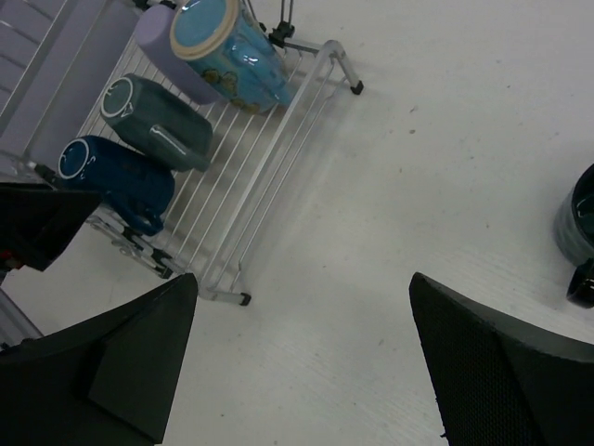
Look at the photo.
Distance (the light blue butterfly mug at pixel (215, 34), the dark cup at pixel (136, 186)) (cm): 19
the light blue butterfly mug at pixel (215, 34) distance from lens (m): 0.34
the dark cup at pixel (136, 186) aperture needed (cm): 6
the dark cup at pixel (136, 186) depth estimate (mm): 417
